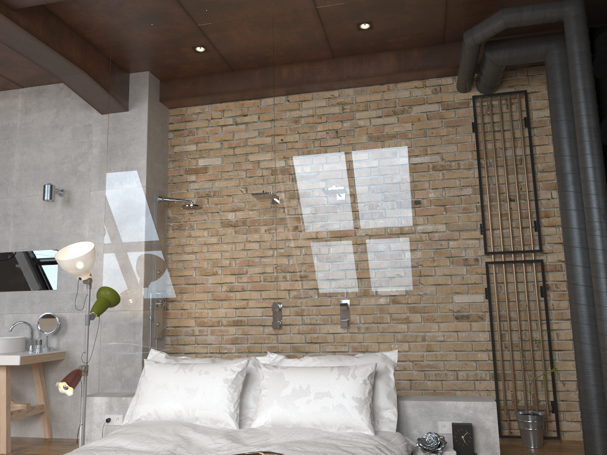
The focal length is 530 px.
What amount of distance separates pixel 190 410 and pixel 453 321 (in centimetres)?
176

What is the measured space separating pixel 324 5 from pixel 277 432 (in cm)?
305

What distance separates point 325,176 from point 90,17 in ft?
7.34

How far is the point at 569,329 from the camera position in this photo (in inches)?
168

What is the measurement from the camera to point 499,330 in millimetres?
4310

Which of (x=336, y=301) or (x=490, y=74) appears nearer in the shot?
(x=336, y=301)

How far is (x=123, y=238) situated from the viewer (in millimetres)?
4109

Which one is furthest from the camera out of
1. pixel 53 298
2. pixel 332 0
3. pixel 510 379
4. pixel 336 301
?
pixel 53 298

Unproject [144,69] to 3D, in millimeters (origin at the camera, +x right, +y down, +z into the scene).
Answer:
(-1296, -1291, 4295)

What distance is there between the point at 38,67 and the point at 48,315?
230 cm

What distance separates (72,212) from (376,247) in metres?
3.01

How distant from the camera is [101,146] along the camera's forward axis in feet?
16.5

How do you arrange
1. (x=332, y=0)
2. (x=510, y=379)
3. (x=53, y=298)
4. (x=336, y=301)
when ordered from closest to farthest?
(x=336, y=301) < (x=332, y=0) < (x=510, y=379) < (x=53, y=298)

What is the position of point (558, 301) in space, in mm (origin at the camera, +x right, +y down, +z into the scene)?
(2097, 611, 4319)

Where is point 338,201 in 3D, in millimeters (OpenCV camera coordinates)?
(253, -189, 3770)

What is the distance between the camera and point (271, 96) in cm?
401

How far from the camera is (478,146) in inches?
180

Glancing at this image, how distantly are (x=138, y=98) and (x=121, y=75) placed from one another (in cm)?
27

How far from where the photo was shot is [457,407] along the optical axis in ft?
10.5

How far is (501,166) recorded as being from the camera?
14.8 feet

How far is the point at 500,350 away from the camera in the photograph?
4284 millimetres

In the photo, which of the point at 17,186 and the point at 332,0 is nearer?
the point at 332,0

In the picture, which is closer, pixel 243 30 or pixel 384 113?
pixel 384 113
